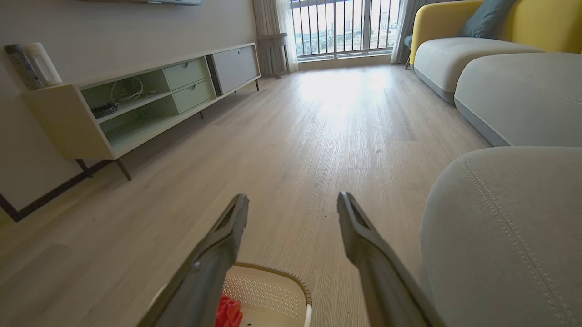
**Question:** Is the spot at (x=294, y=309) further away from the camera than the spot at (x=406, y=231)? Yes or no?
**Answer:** no

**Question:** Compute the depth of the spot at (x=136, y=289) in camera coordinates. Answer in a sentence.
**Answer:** Judging by eye, the spot at (x=136, y=289) is 64.5 cm from the camera.

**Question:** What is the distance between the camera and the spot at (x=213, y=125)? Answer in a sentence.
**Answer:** The distance between the lens and the spot at (x=213, y=125) is 184.7 cm.

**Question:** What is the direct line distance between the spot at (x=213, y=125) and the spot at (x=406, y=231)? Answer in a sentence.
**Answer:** In the real scene, the spot at (x=213, y=125) and the spot at (x=406, y=231) are separated by 160.7 cm, point to point.

